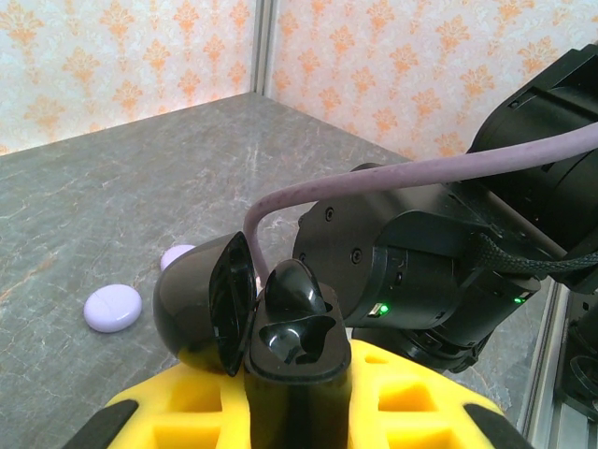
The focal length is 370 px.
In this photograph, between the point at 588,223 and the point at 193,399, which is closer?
the point at 193,399

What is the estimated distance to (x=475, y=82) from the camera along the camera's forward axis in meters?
0.645

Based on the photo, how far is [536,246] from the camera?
0.530 feet

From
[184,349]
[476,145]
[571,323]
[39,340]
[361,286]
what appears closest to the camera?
[184,349]

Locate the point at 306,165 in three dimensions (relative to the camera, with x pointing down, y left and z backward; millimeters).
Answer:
(-104, -20, -636)

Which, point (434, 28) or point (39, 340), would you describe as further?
point (434, 28)

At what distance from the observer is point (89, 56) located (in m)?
0.587

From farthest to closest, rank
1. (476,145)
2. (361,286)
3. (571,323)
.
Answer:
(571,323)
(476,145)
(361,286)

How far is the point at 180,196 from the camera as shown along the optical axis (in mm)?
513

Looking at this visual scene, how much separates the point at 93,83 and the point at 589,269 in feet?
2.288

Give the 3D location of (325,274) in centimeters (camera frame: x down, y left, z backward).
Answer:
(2.1, -1.3, -15.6)

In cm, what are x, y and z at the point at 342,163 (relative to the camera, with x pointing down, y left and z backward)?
(-11.2, -8.6, -66.3)

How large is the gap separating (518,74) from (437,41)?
0.148 m

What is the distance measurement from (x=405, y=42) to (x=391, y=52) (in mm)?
32

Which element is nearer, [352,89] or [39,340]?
[39,340]

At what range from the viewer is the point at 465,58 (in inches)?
25.12

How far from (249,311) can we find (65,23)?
649 millimetres

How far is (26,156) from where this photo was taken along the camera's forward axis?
0.533m

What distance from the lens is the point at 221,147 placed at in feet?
2.111

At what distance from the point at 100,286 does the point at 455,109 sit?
65.0cm

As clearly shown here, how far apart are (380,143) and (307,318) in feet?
2.551

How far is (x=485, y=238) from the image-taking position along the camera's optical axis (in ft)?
0.492

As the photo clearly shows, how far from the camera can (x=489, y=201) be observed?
183 mm
